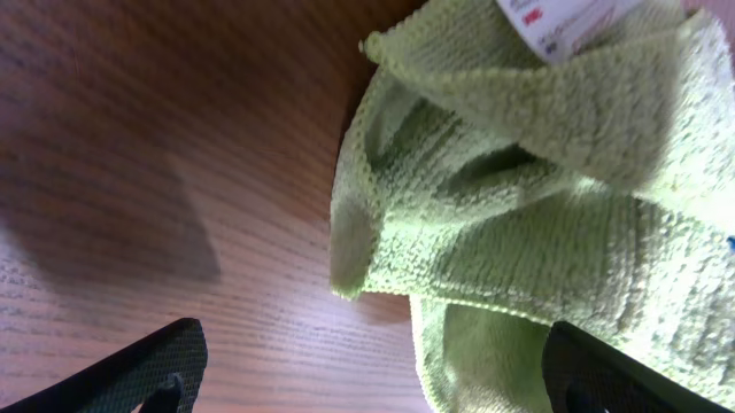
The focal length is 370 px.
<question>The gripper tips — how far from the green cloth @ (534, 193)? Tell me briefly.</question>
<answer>6.4 centimeters away.</answer>
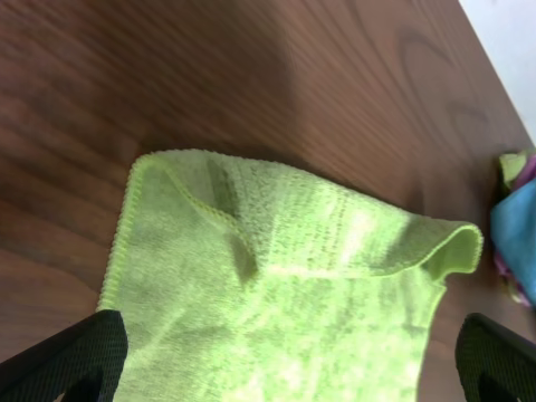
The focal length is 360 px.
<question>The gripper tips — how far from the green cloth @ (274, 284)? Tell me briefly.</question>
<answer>12.1 centimeters away.</answer>
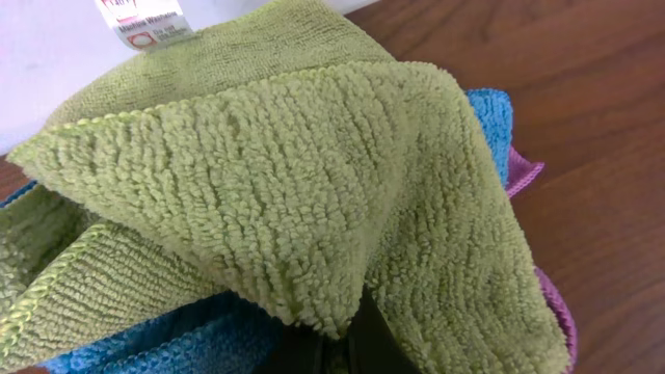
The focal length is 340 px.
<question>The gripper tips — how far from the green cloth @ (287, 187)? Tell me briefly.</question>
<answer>3.9 centimeters away.</answer>
